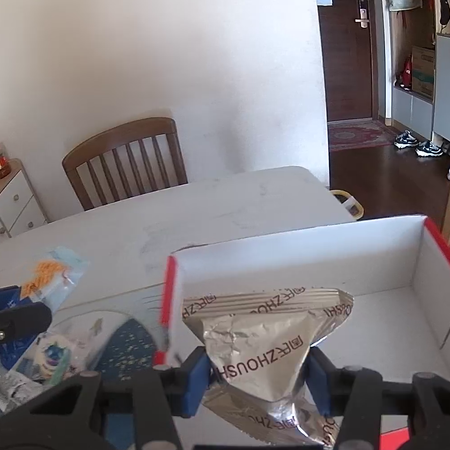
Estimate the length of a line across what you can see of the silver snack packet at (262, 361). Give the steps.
True size ≈ 6.8 cm
Opposite edges: (255, 438), (269, 292)
Size in the image = √((269 - 255)² + (438 - 292)²) = 147 px
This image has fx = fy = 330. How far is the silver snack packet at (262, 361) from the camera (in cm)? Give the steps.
Depth = focal length · true size / size in the image = 330 · 6.8 / 147 = 15.3 cm
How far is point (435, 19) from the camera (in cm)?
157.3
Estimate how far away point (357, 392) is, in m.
0.081
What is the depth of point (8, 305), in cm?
17.7
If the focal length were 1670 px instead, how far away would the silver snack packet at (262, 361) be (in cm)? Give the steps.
Depth = focal length · true size / size in the image = 1670 · 6.8 / 147 = 77.3 cm
